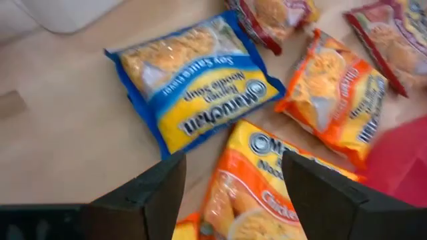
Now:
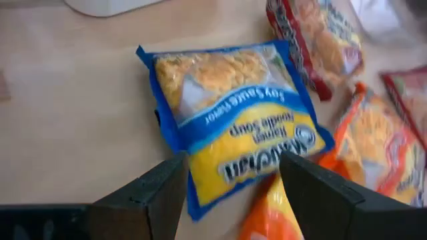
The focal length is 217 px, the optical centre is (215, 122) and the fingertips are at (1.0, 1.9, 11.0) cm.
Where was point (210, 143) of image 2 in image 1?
[169, 109]
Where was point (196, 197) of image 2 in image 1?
[167, 149]
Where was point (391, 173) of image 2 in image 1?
[342, 104]
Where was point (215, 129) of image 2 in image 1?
[172, 98]
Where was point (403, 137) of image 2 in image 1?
[355, 71]
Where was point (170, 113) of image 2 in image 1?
[138, 94]
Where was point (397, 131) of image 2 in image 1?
[348, 67]
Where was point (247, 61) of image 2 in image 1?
[197, 37]
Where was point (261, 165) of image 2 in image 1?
[215, 117]
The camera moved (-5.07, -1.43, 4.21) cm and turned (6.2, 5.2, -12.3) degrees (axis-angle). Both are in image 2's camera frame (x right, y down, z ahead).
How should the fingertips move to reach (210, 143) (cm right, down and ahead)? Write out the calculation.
Match in image 1: (169, 109)
Lens distortion: small
With the camera's turn undone = (169, 109) rotated by (-6.2, -5.2, 12.3) degrees = (150, 120)
Parallax in x = 150 - 210 = -60 px
Pixels from centre = 150 - 215 = -65 px
Depth = (focal length * move right - pixels from centre * move ahead) / parallax = (217 * (-5.07) - (-65) * 4.21) / (-60) = (-1100.19 - (-273.65)) / (-60) = -826.54 / (-60) = 13.8 cm
Right of the camera = (x - centre x) * depth / focal length = (210 - 215) * 13.8 / 217 = -0.3 cm
Down from the camera = (y - centre y) * depth / focal length = (143 - 122) * 13.8 / 217 = 1.3 cm
From the fingertips = (right, down, depth) - fingertips = (-0.3, 1.3, 13.8) - (1.0, 1.9, 11.0) = (-1.3, -0.6, 2.8) cm
Between the fingers? no
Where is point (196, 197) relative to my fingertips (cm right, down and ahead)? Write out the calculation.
Match in image 1: (167, 149)
Lens distortion: small
With the camera's turn undone = (167, 149) rotated by (-6.2, -5.2, 12.3) degrees = (137, 161)
Parallax in x = 137 - 196 = -59 px
Pixels from centre = 137 - 215 = -78 px
Depth = (focal length * move right - pixels from centre * move ahead) / parallax = (217 * (-5.07) - (-78) * 4.21) / (-59) = (-1100.19 - (-328.38)) / (-59) = -771.81 / (-59) = 13.1 cm
Right of the camera = (x - centre x) * depth / focal length = (196 - 215) * 13.1 / 217 = -1.1 cm
Down from the camera = (y - centre y) * depth / focal length = (197 - 122) * 13.1 / 217 = 4.5 cm
From the fingertips = (right, down, depth) - fingertips = (-1.1, 4.5, 13.1) - (1.0, 1.9, 11.0) = (-2.1, 2.6, 2.1) cm
Between the fingers? no
